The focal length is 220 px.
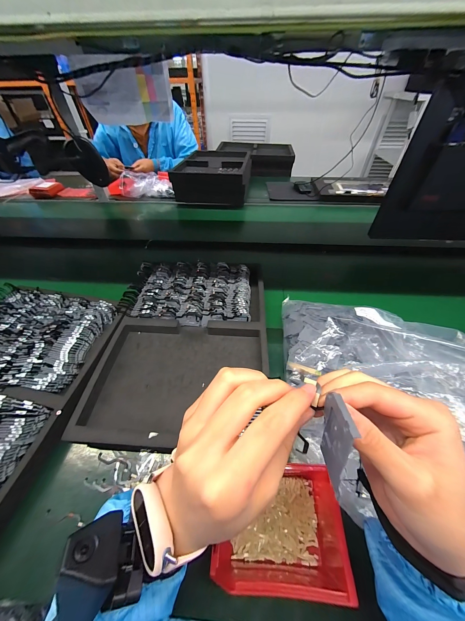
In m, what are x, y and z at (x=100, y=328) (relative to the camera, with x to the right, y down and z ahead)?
(-0.277, 0.037, 0.451)

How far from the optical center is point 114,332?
429 millimetres

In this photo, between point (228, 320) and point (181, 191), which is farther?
point (181, 191)

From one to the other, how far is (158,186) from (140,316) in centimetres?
76.1

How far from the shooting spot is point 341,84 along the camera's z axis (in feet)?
5.847

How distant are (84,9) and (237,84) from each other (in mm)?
2622

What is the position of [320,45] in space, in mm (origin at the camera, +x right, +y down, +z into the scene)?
(225, -675, 550)

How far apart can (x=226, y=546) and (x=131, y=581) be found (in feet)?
0.592

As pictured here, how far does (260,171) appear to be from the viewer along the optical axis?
1.193 m

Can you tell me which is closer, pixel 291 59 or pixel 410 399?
pixel 410 399

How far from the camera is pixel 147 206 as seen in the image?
959 mm

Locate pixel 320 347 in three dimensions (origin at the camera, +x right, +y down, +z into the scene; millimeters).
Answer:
(150, 64, 370)

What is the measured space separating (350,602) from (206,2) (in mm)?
526

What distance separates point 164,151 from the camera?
1182 mm

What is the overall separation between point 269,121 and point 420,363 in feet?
9.186

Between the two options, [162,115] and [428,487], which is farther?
[162,115]

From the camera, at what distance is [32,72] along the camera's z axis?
0.636 meters

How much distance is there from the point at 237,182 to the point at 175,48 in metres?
0.368

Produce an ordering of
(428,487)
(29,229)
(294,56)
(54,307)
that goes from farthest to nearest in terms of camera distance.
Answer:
(29,229) → (294,56) → (54,307) → (428,487)

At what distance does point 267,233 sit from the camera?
95.7cm

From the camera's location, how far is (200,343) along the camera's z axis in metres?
0.430

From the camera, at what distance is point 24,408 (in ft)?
1.097

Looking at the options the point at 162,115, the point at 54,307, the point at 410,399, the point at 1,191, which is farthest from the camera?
the point at 1,191
